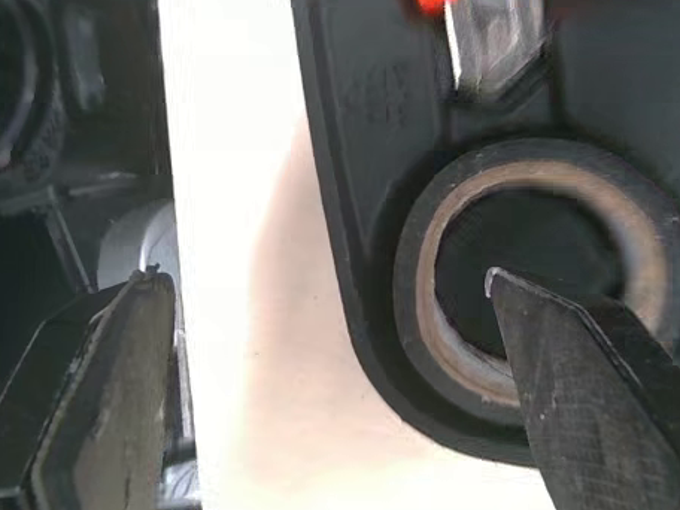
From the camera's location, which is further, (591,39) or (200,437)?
(200,437)

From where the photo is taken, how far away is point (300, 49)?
0.114m

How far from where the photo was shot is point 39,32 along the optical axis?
0.203 meters

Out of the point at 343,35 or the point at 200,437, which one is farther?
the point at 200,437

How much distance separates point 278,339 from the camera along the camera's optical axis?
173 millimetres

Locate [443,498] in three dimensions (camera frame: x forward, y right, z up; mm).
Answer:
(157, 26, -63)

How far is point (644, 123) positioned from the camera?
107mm

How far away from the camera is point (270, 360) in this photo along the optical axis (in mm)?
174

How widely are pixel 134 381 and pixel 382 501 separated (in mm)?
111

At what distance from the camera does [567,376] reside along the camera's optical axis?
0.265ft

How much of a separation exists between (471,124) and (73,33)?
0.173m

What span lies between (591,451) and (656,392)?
0.013 meters

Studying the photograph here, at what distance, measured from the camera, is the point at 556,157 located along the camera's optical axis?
110 millimetres

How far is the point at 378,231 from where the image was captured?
0.386 ft

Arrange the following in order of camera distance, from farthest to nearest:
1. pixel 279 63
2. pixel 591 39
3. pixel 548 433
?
1. pixel 279 63
2. pixel 591 39
3. pixel 548 433

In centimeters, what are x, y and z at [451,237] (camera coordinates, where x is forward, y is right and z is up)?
(12.2, 2.2, 0.4)

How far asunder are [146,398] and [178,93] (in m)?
0.107

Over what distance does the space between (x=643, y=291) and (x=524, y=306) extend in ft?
0.103

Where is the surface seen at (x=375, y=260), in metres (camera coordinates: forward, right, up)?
(0.117, 0.007, -0.001)

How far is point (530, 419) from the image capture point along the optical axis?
0.307 ft

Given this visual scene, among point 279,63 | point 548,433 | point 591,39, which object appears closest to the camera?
point 548,433

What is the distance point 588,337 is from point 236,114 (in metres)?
0.120

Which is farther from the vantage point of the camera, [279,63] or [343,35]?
[279,63]
